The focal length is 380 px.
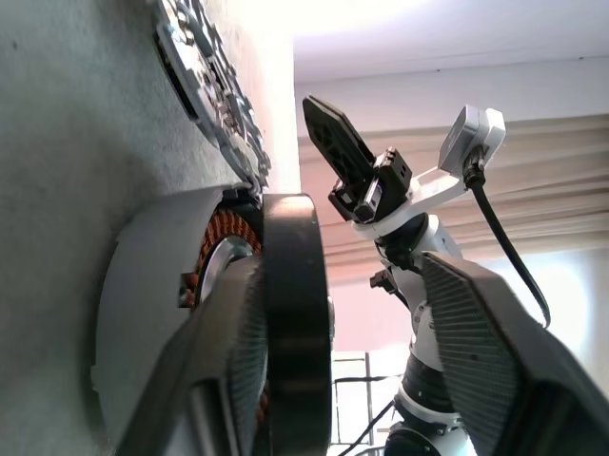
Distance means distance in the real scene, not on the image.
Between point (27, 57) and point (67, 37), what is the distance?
0.046 feet

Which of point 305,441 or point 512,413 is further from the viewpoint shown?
point 305,441

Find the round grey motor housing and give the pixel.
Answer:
[143, 323]

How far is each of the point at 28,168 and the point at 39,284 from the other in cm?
2.1

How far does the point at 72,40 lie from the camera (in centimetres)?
8.0

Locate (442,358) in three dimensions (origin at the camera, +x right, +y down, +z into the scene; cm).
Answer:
(3.5, 3.2, 9.4)

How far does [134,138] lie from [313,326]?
7.1 cm

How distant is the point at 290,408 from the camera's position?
8.1cm

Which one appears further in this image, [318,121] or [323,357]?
[318,121]

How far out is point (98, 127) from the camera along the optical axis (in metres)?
0.087

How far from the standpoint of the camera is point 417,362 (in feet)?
1.101

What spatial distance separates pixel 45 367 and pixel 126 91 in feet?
0.229

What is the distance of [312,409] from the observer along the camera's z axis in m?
0.082

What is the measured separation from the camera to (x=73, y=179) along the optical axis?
78 mm

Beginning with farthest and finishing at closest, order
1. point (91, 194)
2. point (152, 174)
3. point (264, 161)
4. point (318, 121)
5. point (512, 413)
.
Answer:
point (318, 121)
point (264, 161)
point (152, 174)
point (91, 194)
point (512, 413)

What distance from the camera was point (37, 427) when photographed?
66mm

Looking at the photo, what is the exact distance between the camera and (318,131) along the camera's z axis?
292 millimetres

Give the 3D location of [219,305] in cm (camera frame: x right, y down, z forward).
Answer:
(-1.9, 1.7, 8.3)
